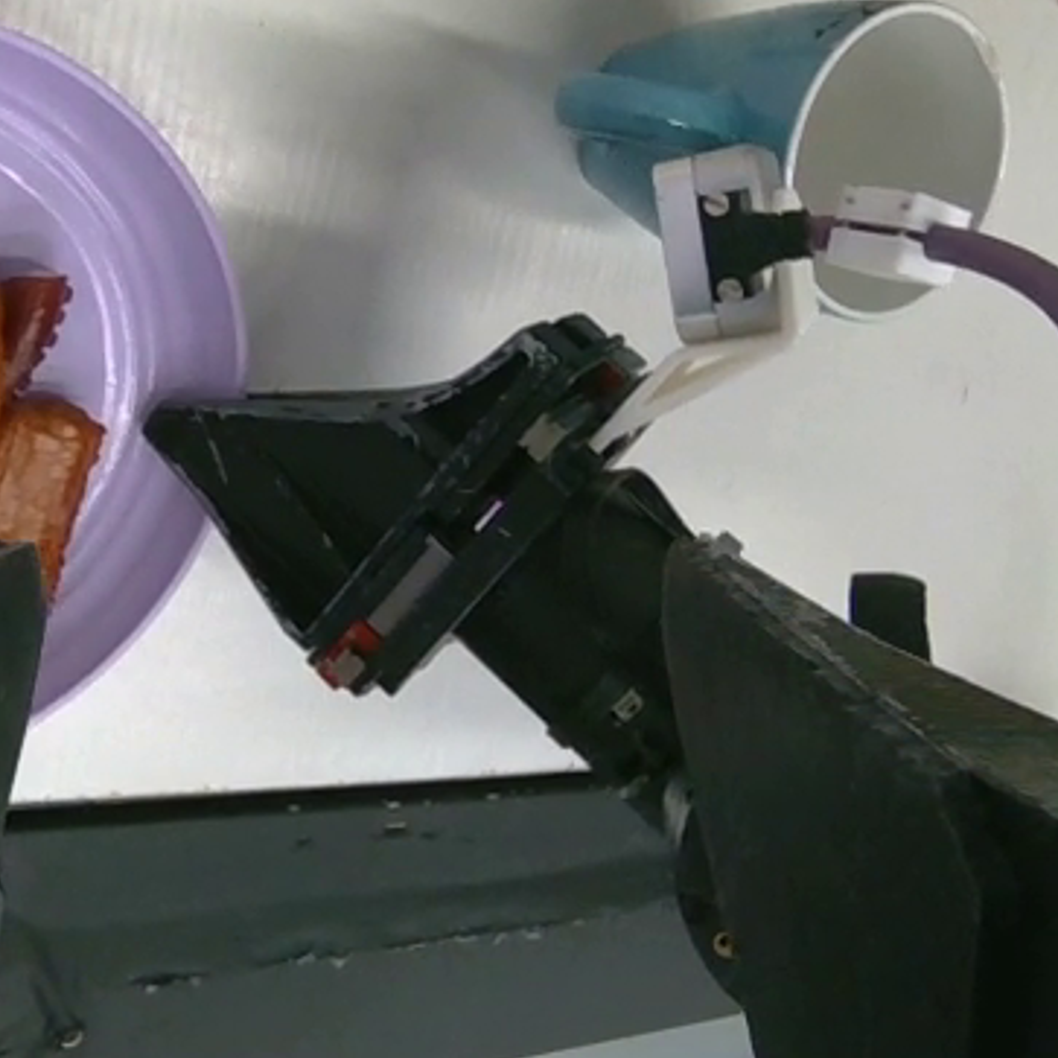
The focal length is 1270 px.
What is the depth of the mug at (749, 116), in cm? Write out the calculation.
Real size ~ 11.8 cm
Edge pixels: (564, 123), (1004, 107)
Apparent size = sqrt((1004 - 564)**2 + (123 - 107)**2) = 440 px
Distance = focal length * real size / apparent size = 1270 * 11.8 / 440 = 34.1 cm
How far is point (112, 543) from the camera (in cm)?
36.3
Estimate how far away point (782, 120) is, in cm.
32.2
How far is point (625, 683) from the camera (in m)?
0.289
